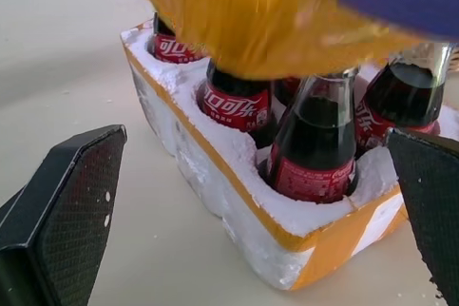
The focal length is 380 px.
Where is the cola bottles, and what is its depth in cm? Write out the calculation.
Location: (314, 148)
Edges: (277, 135), (354, 135)
Span in pixels = 354 - 277 = 77 px
True span ≈ 4.3 cm
Distance from the camera = focal length · true span / span in pixels = 380 · 4.3 / 77 = 21.2 cm
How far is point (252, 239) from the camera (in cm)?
23.9
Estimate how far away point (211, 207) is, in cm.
29.7
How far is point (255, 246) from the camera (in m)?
0.241
